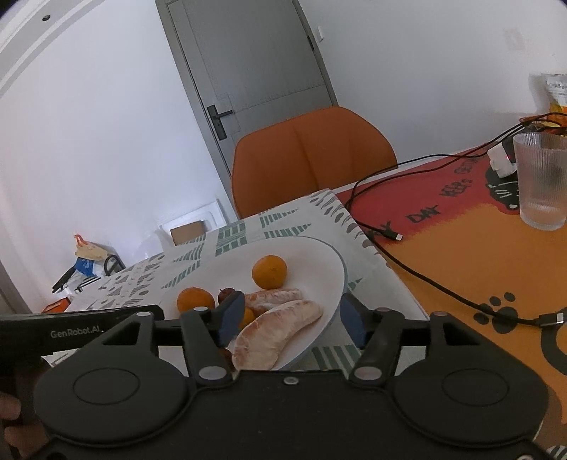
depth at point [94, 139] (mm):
1386
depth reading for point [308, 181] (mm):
769
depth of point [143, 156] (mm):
1514
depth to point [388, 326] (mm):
81
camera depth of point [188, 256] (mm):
450
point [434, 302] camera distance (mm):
200
